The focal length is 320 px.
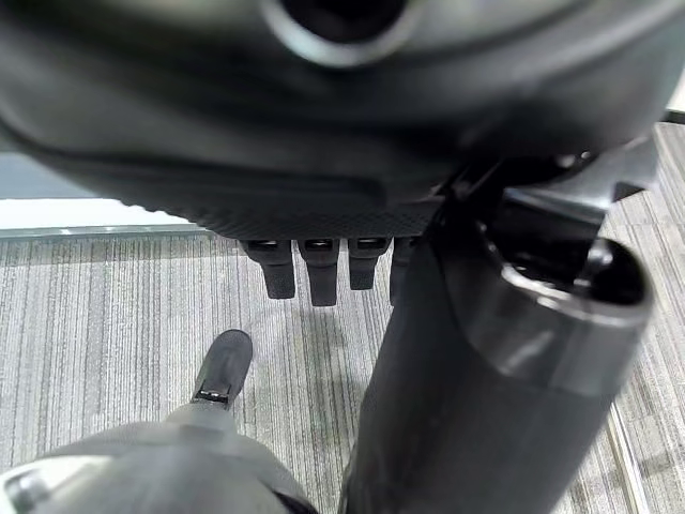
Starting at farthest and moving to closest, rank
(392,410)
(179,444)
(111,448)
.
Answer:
1. (179,444)
2. (111,448)
3. (392,410)

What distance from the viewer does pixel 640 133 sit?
55 millimetres

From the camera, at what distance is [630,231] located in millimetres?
766

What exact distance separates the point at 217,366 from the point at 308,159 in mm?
566

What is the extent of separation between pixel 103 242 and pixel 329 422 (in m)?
0.51

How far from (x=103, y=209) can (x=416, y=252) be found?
698mm

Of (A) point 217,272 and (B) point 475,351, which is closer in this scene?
(B) point 475,351

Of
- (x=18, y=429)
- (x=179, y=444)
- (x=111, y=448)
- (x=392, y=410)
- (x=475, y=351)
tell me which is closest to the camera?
(x=475, y=351)

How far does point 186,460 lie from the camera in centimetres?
15.4

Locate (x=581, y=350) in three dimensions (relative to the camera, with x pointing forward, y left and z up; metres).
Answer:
(0.050, -0.035, -0.012)

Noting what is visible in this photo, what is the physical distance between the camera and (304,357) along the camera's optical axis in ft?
1.97

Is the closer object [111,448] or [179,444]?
[111,448]

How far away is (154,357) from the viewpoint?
1.809 ft

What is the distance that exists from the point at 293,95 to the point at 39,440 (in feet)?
2.37

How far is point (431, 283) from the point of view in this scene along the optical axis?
66 mm

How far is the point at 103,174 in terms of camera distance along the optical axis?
62mm

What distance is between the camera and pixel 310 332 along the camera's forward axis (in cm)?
61.0

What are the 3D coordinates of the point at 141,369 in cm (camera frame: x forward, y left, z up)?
(54.5, 36.2, -16.8)

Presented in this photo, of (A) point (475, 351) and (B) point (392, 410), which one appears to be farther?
(B) point (392, 410)

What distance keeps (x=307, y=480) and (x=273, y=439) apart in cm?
9.0

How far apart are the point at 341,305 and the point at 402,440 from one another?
0.56 meters

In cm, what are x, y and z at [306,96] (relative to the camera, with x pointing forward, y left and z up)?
(4.9, 0.8, 2.6)

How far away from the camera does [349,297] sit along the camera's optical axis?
0.64 meters
